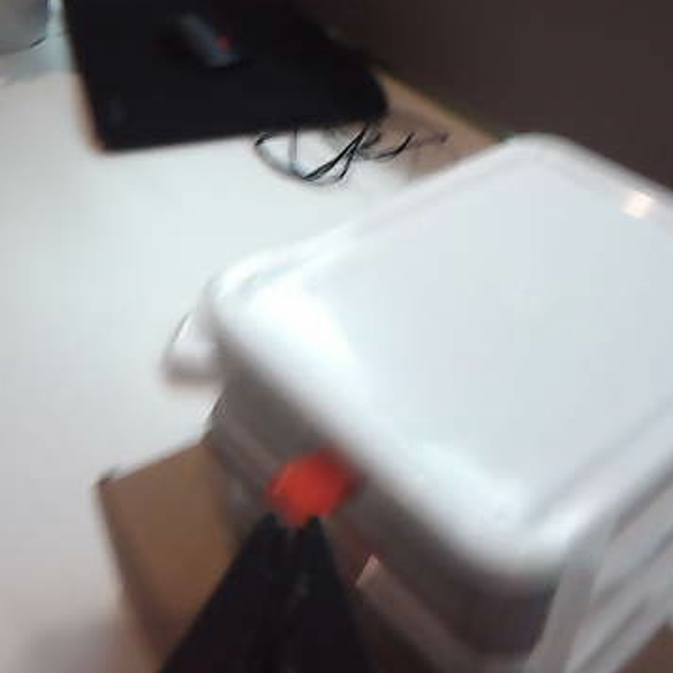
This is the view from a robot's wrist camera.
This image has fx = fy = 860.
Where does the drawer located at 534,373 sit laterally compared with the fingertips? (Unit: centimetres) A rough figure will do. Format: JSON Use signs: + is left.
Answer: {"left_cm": -5}
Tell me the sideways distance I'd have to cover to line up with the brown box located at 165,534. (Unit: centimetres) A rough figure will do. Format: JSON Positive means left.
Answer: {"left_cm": 8}
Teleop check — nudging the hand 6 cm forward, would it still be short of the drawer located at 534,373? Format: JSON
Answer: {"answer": true}
